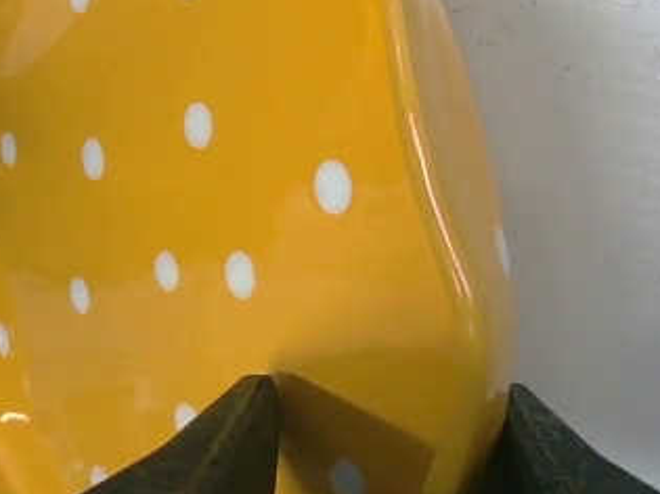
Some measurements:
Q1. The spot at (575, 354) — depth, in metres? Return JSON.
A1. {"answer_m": 0.188}

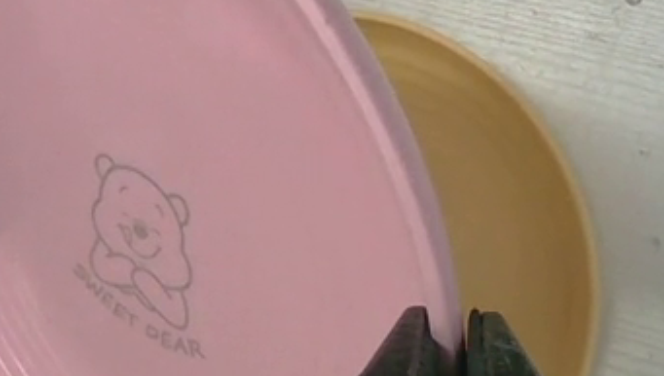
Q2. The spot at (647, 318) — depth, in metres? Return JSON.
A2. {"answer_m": 0.286}

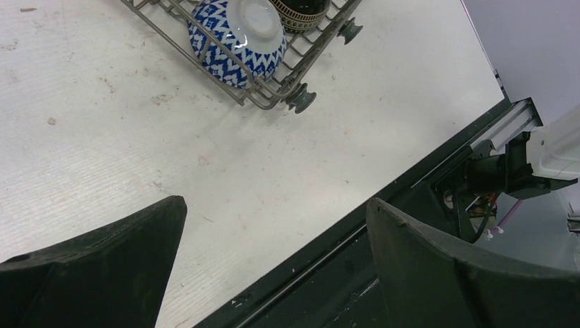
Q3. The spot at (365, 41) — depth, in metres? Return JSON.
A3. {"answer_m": 0.488}

